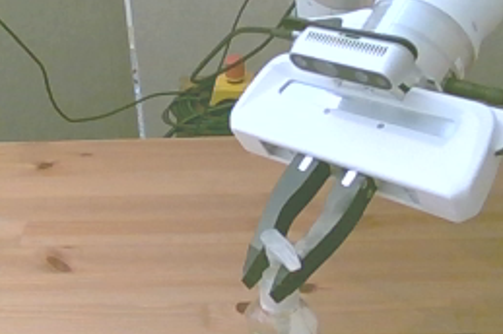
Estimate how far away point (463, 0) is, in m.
0.53
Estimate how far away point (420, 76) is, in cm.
51.7
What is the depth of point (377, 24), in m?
0.53
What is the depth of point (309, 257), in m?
0.51
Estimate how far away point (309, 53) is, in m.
0.57
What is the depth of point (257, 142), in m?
0.58
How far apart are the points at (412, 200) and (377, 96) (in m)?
0.08
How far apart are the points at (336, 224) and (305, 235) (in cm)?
2.2
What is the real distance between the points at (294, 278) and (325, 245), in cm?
3.1
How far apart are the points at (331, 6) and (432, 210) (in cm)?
19.6
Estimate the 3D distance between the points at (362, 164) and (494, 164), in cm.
8.3
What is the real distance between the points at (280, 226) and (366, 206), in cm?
5.9
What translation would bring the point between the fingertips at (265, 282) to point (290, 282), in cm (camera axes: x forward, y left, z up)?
-0.9, -1.6, 0.1
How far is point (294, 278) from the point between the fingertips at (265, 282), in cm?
2.1
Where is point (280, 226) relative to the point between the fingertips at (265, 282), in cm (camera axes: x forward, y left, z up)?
0.9, -1.1, 3.8
